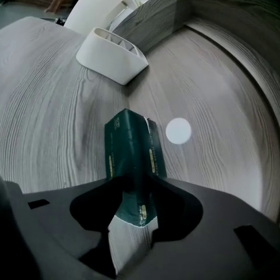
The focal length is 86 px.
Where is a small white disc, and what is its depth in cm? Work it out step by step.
Location: (179, 130)
Endpoints: (166, 137), (190, 125)
Span in the image = sqrt((190 - 166)**2 + (137 - 125)**2) = 27 px
True span ~ 4.8 cm
Distance from the camera = focal length * true span / span in the image = 86 * 4.8 / 27 = 15.3 cm
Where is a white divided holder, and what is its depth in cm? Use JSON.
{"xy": [112, 54], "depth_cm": 16.0}
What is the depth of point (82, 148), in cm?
12.7
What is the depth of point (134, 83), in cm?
24.2
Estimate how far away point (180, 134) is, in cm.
14.6
